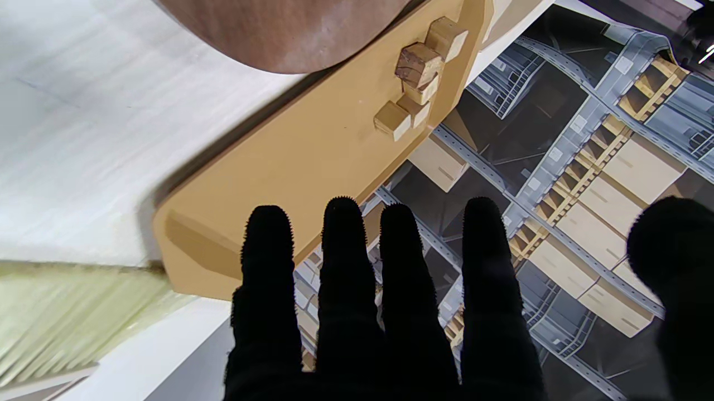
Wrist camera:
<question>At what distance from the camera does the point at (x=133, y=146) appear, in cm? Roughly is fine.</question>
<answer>~15 cm</answer>
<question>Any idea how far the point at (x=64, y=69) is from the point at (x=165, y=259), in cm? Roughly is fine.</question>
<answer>~12 cm</answer>
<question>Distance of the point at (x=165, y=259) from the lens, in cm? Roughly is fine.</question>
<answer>~19 cm</answer>
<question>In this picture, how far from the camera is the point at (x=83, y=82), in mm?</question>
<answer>~117 mm</answer>
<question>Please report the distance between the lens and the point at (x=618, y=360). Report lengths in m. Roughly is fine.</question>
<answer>~0.52 m</answer>
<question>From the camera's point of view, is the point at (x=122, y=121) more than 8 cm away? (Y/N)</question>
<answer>Y</answer>
